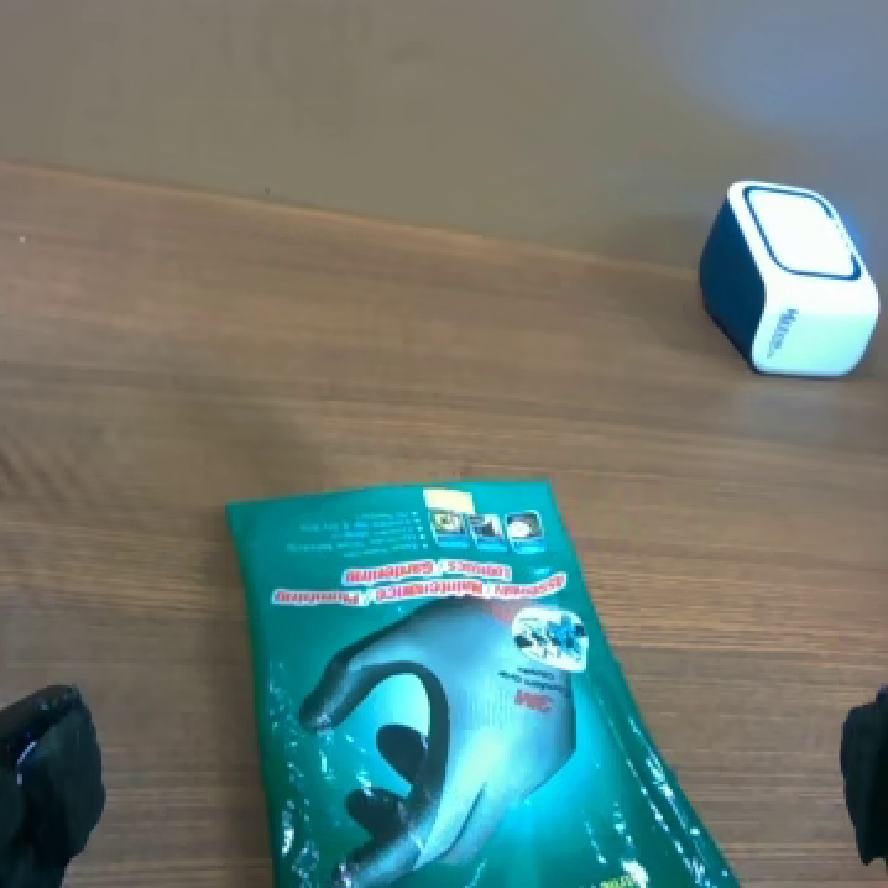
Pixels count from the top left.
Before I pick it up, is the white barcode scanner wider than 20 centimetres? True or false? -> false
Which has the larger distance to the camera, the package located at (463, 765) or the white barcode scanner? -> the white barcode scanner
